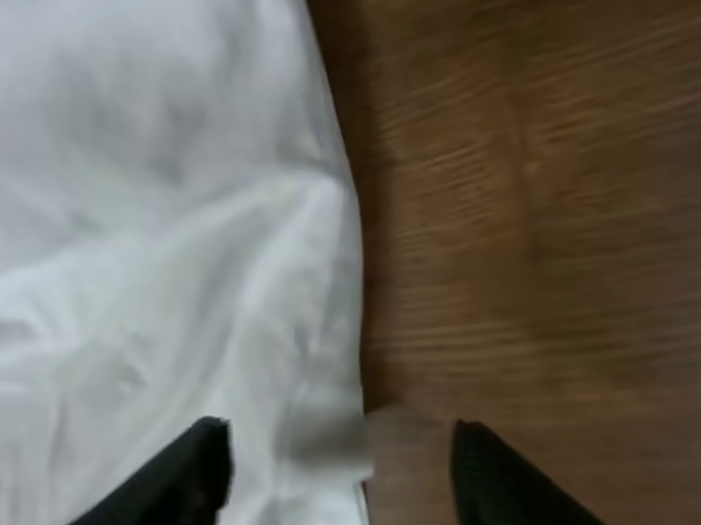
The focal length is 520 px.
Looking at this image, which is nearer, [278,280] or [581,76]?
[581,76]

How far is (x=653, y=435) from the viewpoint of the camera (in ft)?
0.459

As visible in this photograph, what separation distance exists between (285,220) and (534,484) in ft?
0.329

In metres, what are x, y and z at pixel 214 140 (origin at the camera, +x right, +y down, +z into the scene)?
(-0.039, -0.035, 0.147)

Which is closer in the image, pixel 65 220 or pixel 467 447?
pixel 467 447

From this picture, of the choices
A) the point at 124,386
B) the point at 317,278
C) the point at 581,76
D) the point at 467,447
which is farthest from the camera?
the point at 124,386

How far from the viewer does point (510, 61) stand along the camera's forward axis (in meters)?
0.122

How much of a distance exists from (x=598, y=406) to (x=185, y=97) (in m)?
0.142

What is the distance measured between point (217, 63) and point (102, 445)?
0.481 ft

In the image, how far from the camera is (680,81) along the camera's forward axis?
0.377 ft

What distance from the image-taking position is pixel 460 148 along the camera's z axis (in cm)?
13.1

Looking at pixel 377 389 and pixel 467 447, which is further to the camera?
pixel 377 389

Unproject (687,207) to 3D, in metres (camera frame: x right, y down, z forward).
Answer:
(0.079, -0.013, 0.122)

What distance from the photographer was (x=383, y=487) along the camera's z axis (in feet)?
0.550

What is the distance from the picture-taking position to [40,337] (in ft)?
0.614

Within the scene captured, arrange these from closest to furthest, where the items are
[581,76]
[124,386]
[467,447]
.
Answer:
[467,447], [581,76], [124,386]

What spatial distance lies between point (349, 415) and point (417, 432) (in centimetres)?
2.1

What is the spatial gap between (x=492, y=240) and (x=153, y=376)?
0.399ft

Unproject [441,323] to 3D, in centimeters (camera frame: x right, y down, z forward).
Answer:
(2.5, 1.7, 14.6)

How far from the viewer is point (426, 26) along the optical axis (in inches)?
4.91

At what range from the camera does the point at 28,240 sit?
6.91 inches

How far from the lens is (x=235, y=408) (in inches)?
6.84

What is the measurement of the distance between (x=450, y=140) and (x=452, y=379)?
0.067m
